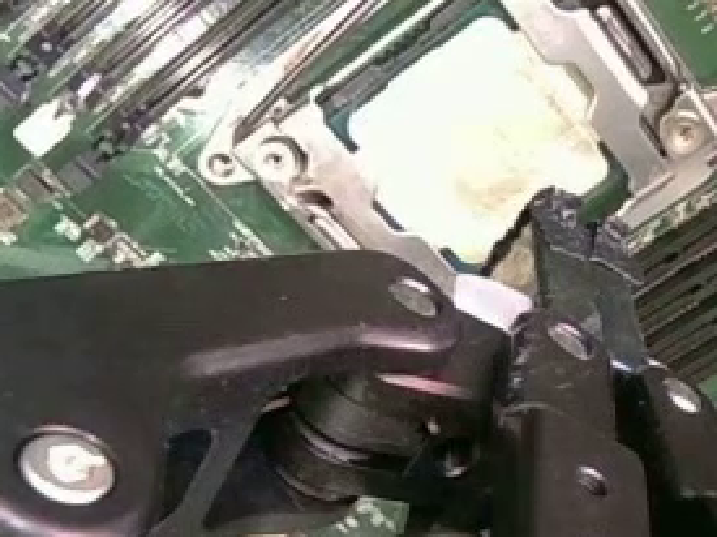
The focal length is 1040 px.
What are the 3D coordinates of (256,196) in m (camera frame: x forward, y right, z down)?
(0.229, -0.021, -0.015)

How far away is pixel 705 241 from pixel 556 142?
4.2 centimetres

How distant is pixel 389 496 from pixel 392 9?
119mm

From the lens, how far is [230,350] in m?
0.091

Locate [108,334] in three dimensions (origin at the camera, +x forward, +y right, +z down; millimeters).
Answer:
(85, -20, 5)

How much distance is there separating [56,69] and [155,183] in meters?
0.032

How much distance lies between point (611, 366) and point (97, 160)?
4.82 inches

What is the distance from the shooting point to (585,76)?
0.200 m

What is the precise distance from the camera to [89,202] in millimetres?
233

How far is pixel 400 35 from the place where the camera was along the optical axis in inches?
8.00

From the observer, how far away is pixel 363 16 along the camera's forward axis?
20.4 cm

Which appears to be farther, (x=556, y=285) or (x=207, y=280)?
(x=556, y=285)

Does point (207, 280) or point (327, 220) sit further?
point (327, 220)

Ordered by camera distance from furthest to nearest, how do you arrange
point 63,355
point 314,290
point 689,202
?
point 689,202, point 314,290, point 63,355

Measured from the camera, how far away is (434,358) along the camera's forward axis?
0.112 metres

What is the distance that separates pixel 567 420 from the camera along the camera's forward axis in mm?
98

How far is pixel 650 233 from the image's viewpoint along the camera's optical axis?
0.739ft

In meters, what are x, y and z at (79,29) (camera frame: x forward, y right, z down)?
(0.209, -0.053, -0.046)

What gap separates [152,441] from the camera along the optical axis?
77 mm

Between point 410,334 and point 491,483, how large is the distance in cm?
2.2

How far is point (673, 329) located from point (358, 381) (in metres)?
0.145

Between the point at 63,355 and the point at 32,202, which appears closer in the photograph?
the point at 63,355

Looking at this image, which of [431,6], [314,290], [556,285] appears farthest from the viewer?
[431,6]
